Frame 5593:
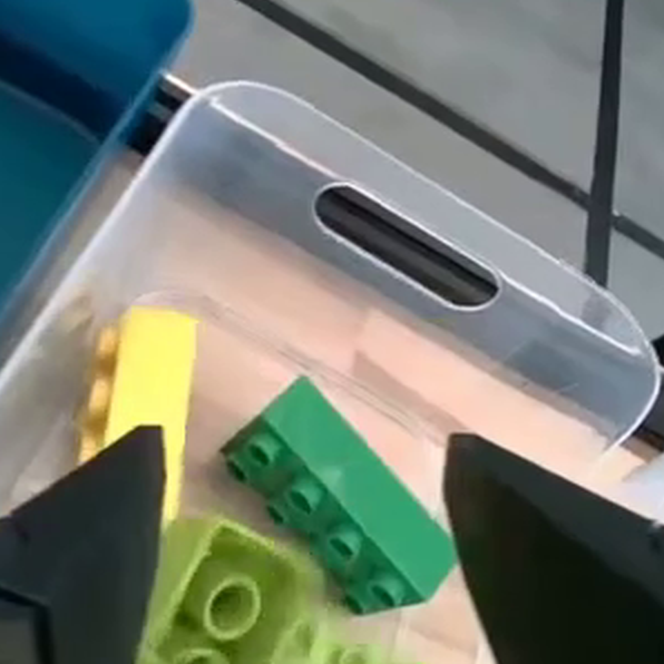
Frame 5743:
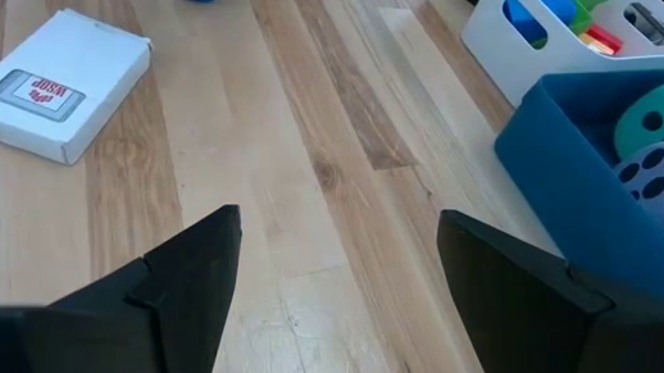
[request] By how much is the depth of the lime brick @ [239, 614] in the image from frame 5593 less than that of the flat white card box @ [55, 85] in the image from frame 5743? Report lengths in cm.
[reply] 7.3
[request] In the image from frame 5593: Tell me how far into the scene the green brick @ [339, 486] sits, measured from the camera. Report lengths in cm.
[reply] 18.9
